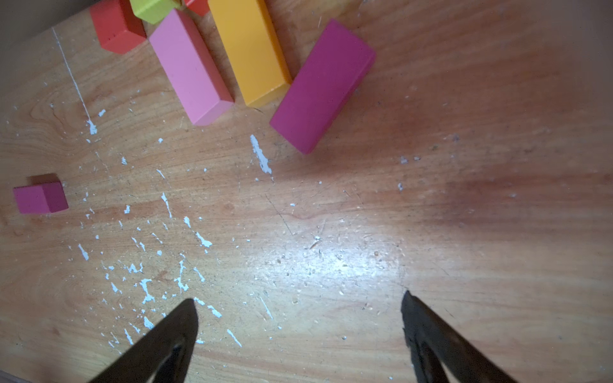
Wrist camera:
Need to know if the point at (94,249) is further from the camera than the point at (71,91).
yes
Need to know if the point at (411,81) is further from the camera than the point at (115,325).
no
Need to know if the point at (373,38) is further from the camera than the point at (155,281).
no
